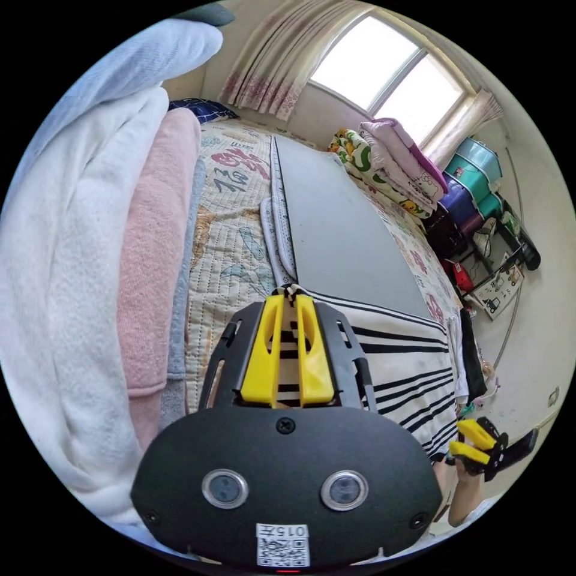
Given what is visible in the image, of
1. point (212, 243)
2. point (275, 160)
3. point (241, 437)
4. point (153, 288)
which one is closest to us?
point (241, 437)

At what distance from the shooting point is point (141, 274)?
2.57 inches

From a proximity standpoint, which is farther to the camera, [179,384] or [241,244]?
[241,244]

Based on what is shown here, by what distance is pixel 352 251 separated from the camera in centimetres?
36.0

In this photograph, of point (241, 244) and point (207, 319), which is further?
point (241, 244)

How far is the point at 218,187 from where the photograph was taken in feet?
1.036

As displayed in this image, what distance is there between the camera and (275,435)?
0.042m

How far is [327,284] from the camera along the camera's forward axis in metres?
0.268

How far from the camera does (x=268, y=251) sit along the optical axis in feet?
0.910

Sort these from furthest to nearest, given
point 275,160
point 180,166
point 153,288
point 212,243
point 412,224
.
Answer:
point 412,224 > point 275,160 > point 212,243 > point 180,166 > point 153,288

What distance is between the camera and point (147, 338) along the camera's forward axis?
0.218 feet

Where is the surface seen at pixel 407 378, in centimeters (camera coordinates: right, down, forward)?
(21.4, 15.5, 23.7)

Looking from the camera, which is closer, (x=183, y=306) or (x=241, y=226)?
(x=183, y=306)

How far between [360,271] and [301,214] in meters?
0.176

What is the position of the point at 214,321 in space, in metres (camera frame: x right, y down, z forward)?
(-0.091, 0.034, 0.191)

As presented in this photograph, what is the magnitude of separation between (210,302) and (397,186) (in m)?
1.388

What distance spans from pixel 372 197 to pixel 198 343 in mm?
1142

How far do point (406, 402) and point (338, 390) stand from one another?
284 millimetres

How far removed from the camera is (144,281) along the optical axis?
0.068 meters

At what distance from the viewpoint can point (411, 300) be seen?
39.2 cm

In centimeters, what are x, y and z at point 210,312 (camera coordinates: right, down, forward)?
(-9.6, 2.3, 19.1)

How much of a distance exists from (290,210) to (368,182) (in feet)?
3.402
